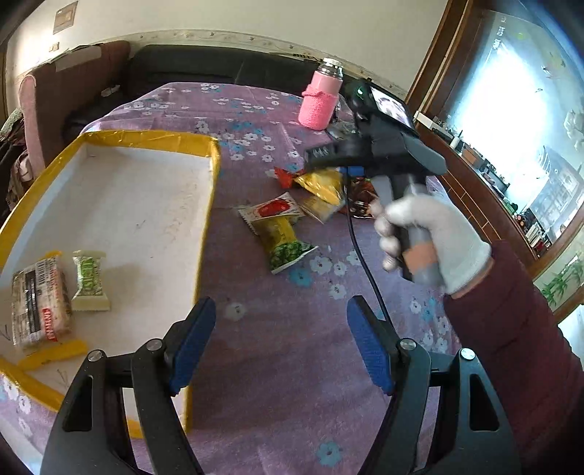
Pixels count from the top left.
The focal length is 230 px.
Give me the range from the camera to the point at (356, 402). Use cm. Measured from the camera, the point at (356, 402) is 14.6 cm away.
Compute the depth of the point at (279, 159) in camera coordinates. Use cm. The estimated depth of the point at (279, 159) from the camera is 35.2 cm.
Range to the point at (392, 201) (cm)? Looking through the camera, the point at (392, 201) is about 18.9 cm away.
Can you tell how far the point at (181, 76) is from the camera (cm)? From the lens, the point at (181, 76) is about 109.0 cm away.
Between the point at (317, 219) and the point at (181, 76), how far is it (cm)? Measured point to point, the point at (181, 76) and the point at (317, 219) are 150.3 cm apart.
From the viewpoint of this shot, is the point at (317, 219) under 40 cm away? Yep
